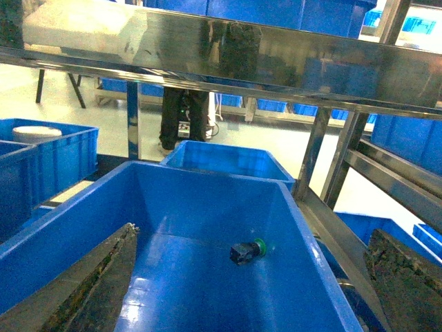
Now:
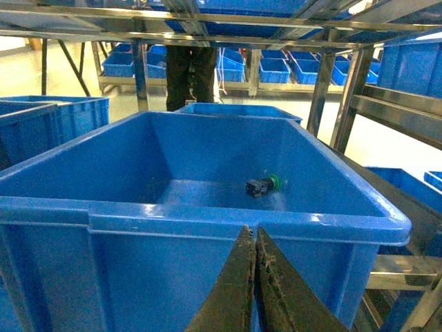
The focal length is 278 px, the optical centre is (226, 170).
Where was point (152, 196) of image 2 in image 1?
hidden
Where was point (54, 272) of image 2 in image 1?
out of view
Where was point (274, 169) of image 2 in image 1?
[261, 231]
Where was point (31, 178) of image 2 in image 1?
out of view
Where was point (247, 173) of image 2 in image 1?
[233, 233]
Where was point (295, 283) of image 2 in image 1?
on the gripper
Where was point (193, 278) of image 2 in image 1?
out of view
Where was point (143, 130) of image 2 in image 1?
[126, 184]
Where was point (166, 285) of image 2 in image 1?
out of view
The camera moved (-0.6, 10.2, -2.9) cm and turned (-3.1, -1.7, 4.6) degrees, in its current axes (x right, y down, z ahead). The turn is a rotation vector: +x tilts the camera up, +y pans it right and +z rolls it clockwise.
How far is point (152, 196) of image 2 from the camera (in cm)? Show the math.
Match in image 1: hidden, so can't triangulate
Depth ≈ 61.5 cm
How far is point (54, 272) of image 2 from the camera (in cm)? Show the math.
Match in image 1: out of view, so can't triangulate
Depth ≈ 22.9 cm
